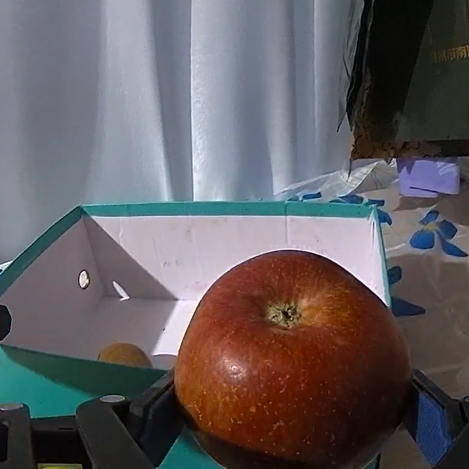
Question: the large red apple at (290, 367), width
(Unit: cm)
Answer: 5.8 cm or so.

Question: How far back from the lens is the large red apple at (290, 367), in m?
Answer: I'd say 0.098 m.

